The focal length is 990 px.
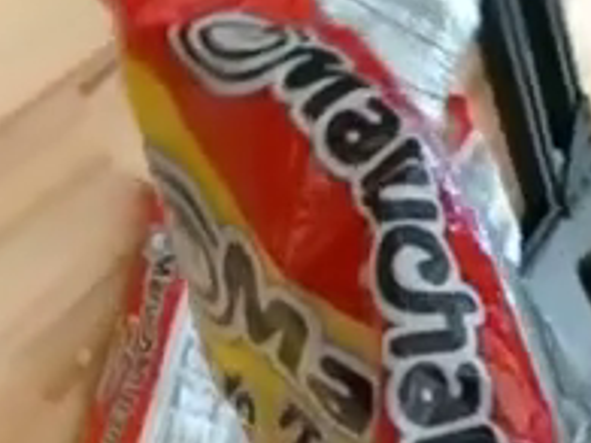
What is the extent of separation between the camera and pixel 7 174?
1.185 ft

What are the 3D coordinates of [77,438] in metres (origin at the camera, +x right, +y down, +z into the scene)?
(-0.085, 0.086, 0.387)

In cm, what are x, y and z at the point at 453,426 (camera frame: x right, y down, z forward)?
(1.3, 1.7, 8.1)

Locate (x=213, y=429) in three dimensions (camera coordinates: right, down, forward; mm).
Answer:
(-32, 83, 389)

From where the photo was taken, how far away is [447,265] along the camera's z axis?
88 millimetres

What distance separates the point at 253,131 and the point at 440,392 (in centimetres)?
3.3

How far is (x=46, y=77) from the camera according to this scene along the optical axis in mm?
371

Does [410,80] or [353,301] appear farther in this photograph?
[410,80]

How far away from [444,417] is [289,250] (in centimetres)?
2.4

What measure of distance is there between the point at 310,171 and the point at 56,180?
0.966 feet

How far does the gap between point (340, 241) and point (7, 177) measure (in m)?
0.288

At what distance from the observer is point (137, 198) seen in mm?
405

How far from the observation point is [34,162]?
370mm

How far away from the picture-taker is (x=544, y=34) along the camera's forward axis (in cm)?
62.4

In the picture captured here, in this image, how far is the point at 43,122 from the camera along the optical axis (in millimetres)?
372

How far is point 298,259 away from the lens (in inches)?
3.76

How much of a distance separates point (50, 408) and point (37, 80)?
120mm

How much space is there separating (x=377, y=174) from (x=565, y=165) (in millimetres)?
589

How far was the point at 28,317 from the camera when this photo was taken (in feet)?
1.211
